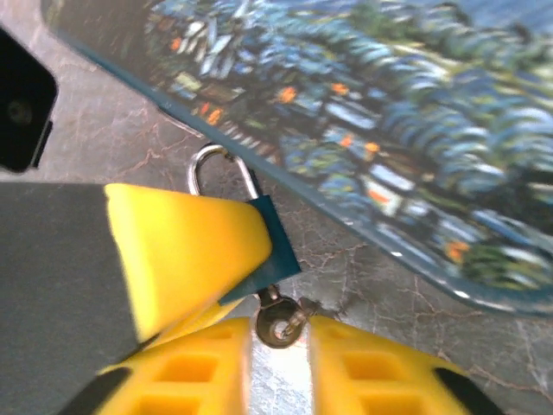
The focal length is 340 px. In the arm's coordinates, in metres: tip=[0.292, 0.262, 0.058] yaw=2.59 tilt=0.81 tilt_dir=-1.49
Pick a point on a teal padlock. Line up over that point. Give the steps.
Teal padlock: pixel (281, 265)
Spot straight below the gripper: (338, 313)
Offset right in the picture ≈ 0.001 m
Offset up in the picture ≈ 0.018 m
Picture right, in the arm's axes = (cos(yaw), sin(yaw)) = (cos(2.59), sin(2.59)) = (-0.852, 0.524)
Picture up, in the arm's axes = (-sin(yaw), cos(yaw)) = (-0.524, -0.852)
Move = offset right * picture right + offset up * picture up = 0.001 * (-0.852, 0.524) + 0.018 * (-0.524, -0.852) = (-0.010, -0.015) m
New position = tip + move = (0.292, 0.262) + (-0.010, -0.015) = (0.282, 0.247) m
Length of the move = sqrt((-0.010)^2 + (-0.015)^2) = 0.018 m
Lined up to begin with (within 0.02 m)? 0.018 < 0.02, so yes
